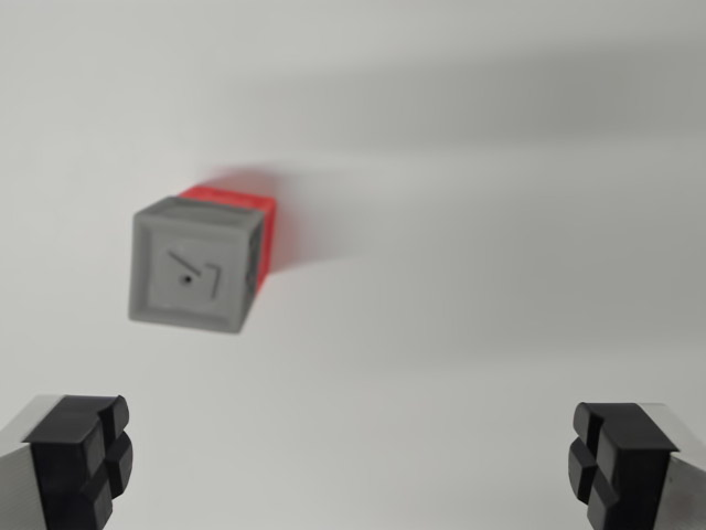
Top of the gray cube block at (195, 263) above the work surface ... 11 centimeters
